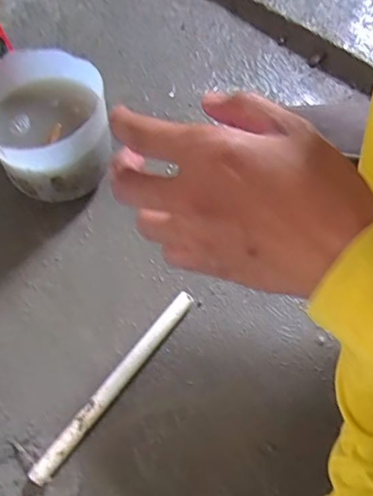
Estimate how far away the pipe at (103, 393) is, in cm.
61.5
